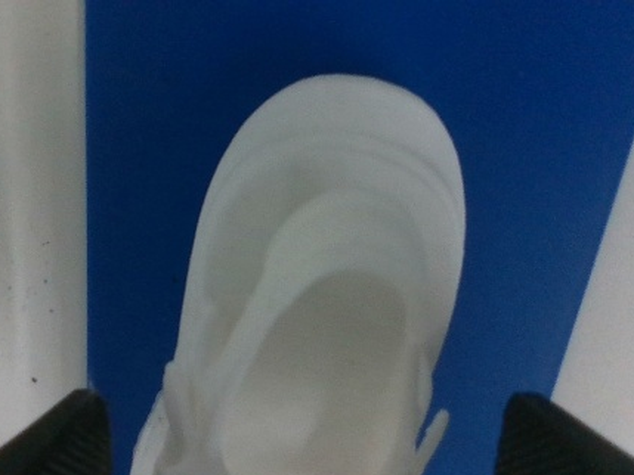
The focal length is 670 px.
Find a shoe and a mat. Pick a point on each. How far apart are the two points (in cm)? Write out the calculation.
Shoe: pixel (309, 297), depth: about 13.1 cm
Mat: pixel (531, 177), depth: about 12.7 cm
Gap in the image plane: about 4.8 cm
Depth gap = 13.1 - 12.7 = 0.4 cm
Total distance = sqrt(gap in the image plane^2 + depth gap^2) = sqrt(4.8^2 + 0.4^2) = 4.8 cm
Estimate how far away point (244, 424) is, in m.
0.139
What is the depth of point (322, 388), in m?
0.137
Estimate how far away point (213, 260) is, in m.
0.134
